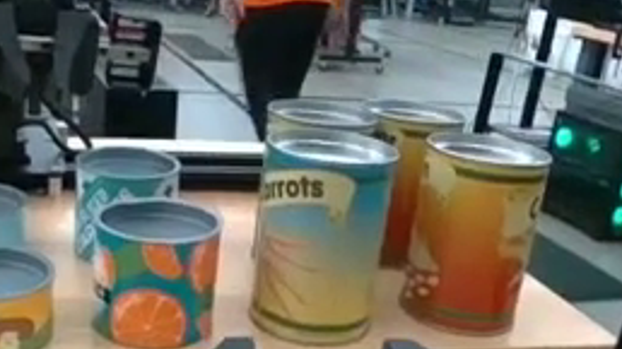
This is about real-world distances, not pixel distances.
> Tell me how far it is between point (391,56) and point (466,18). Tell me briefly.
Straight line: 0.52 meters.
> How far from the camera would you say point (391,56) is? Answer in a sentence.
Its depth is about 5.16 meters.
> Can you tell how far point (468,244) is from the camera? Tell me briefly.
About 0.43 meters.
